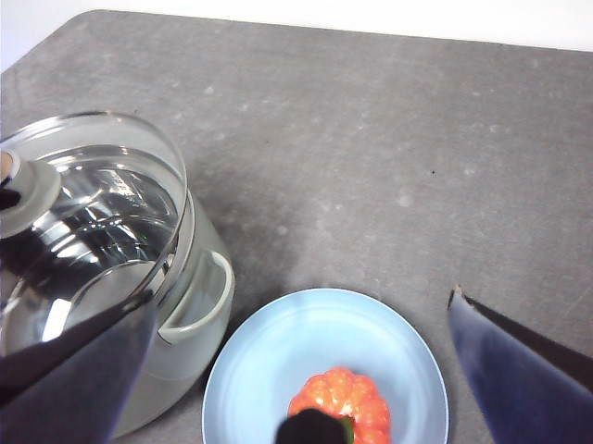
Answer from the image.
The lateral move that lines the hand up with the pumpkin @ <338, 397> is 26 millimeters to the right.
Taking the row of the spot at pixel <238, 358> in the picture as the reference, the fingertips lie above it.
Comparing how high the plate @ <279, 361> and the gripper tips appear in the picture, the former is lower.
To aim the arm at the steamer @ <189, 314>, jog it 85 millimeters to the left and 105 millimeters down.
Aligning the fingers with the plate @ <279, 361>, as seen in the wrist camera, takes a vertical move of 189 millimeters down.
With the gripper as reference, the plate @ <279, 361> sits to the left.
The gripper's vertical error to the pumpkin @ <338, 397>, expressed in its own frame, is 162 millimeters down.
